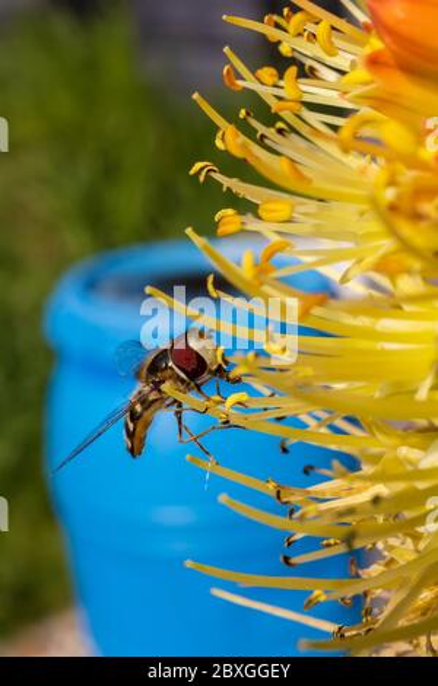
* **depth of the hoverfly near 151,394:** 9.7 cm
* **pixel 351,494 distance from lens:** 8.1 cm
* **pixel 139,405 camera distance:** 9.8 cm
* **pixel 424,346 distance to camera:** 7.5 cm
